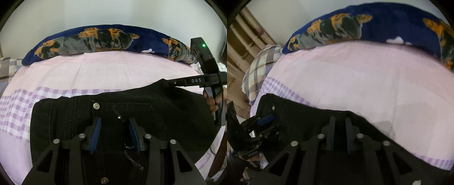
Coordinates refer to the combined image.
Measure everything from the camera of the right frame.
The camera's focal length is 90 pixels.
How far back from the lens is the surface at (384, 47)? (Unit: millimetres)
183 millimetres
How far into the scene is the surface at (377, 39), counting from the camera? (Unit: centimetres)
17.7 centimetres
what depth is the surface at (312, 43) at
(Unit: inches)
11.0 inches
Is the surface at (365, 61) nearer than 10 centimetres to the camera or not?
nope
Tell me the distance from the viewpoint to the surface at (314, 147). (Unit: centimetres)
6.2 centimetres
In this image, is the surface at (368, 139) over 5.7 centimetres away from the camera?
yep
